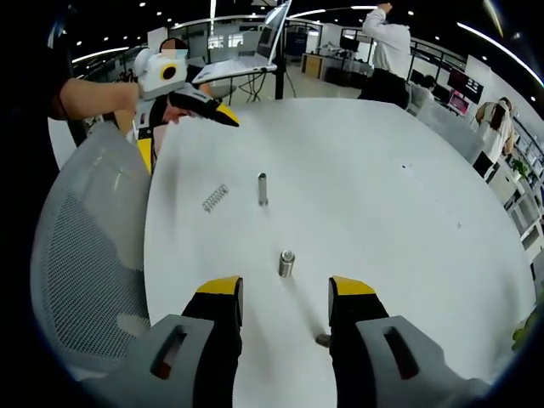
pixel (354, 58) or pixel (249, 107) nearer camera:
pixel (249, 107)
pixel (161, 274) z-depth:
19.8 centimeters
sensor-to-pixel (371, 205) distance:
29.6 centimeters
